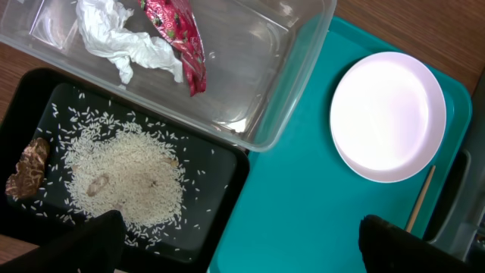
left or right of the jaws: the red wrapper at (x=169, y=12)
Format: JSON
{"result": "left"}
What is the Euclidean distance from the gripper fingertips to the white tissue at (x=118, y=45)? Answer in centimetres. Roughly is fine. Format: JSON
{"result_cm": 26}
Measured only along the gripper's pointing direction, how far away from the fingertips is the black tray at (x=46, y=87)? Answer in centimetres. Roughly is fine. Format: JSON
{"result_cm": 22}
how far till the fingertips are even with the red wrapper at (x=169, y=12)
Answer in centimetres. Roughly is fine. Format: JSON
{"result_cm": 24}
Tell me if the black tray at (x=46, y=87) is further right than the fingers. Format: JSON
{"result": false}
